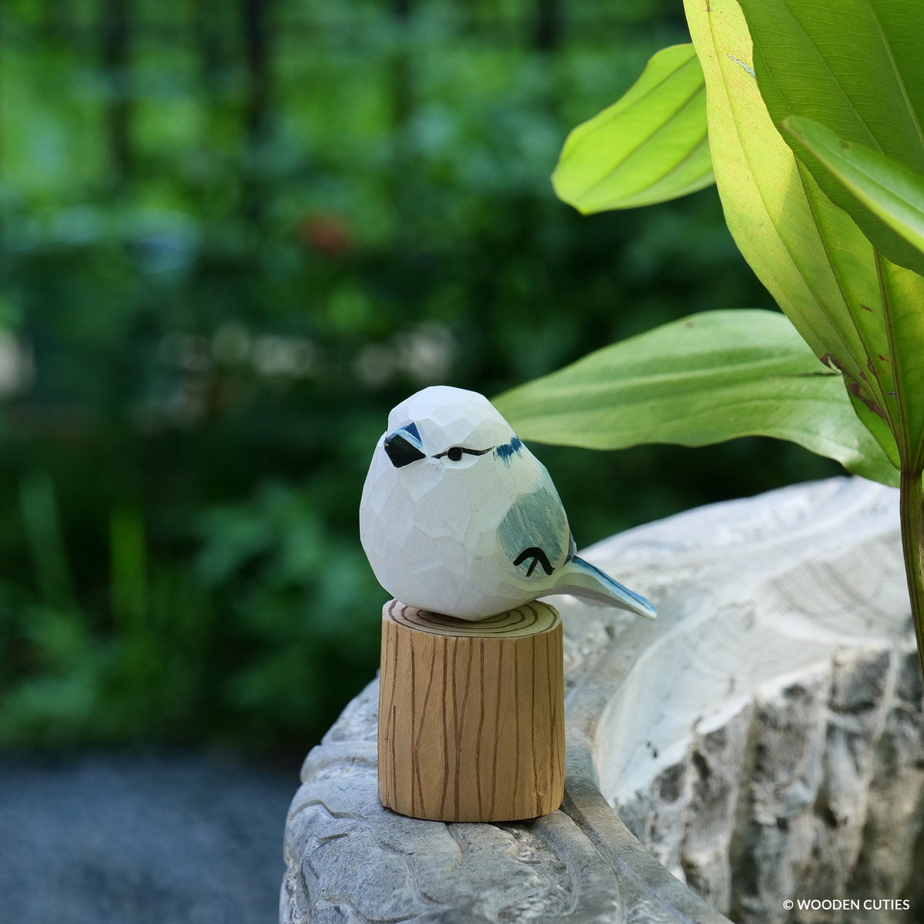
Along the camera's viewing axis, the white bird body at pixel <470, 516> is 40.6 cm out.
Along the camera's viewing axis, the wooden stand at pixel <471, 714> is 41.0 cm out.
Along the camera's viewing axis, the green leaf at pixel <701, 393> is 48.7 cm out.
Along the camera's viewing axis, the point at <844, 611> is 55.0 cm out.
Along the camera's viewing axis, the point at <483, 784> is 41.0 cm out.
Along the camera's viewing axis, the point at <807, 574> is 54.8 cm out.
